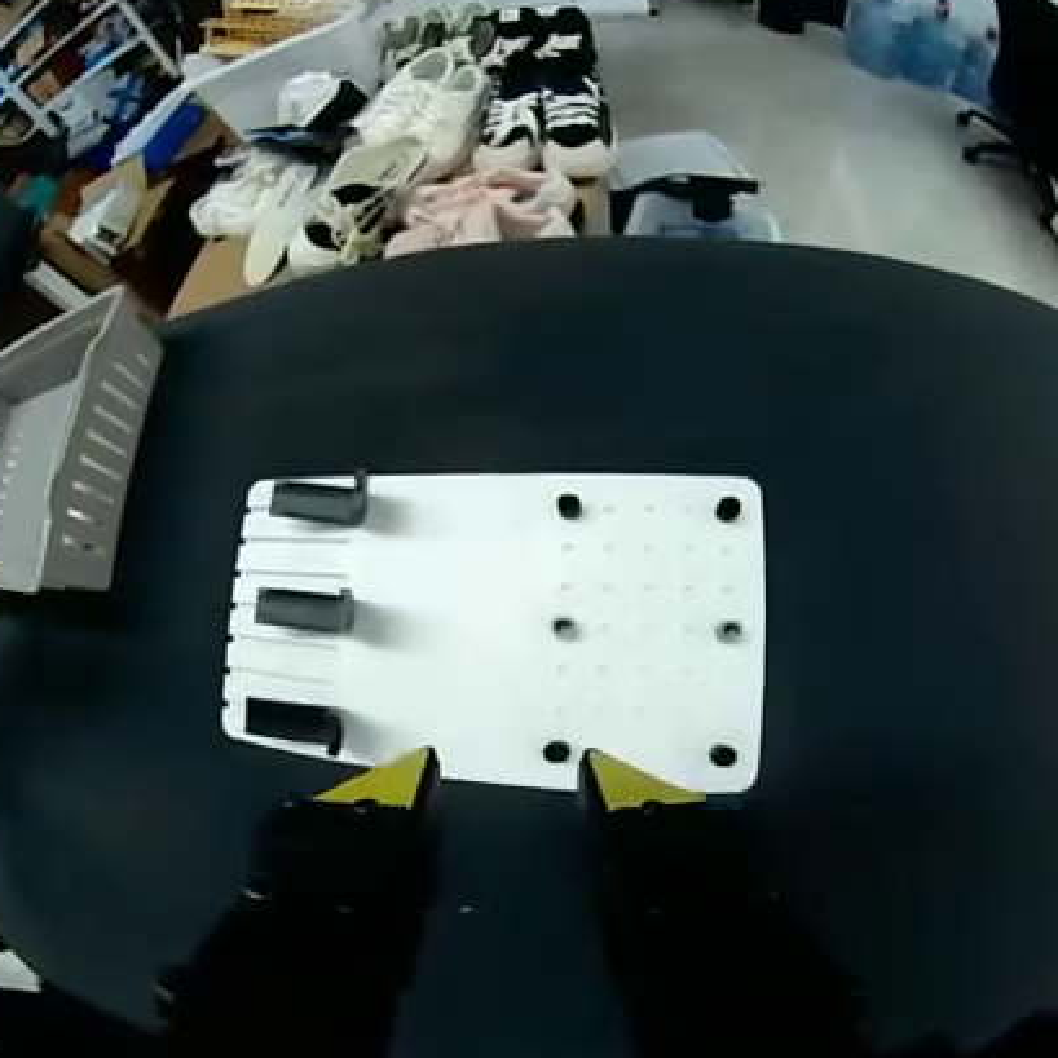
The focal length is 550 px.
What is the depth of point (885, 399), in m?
0.264
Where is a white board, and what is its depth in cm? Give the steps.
Pixel: (466, 572)
Edges: (492, 781), (496, 476)
Size in the image = √((496 - 492)² + (781 - 476)²) = 305 px
True size ≈ 15.8 cm
Distance from the camera = focal length · true size / size in the image = 550 · 15.8 / 305 = 28.5 cm
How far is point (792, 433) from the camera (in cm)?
27.1
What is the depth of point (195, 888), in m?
0.273
